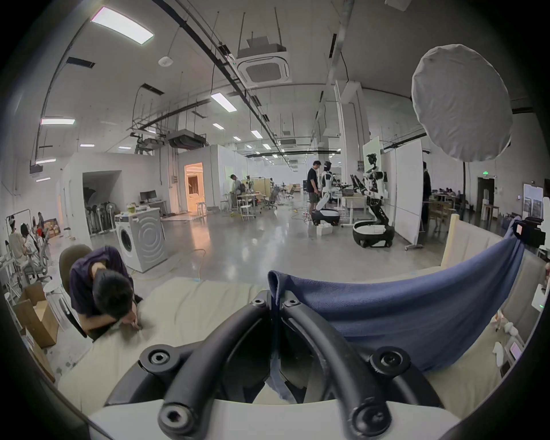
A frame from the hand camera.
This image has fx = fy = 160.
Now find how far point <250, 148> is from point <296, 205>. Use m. Somewhere around 3.43 metres.
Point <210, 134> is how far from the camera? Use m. That's 6.47 metres.
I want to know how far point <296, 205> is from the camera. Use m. Close to 6.58 metres.
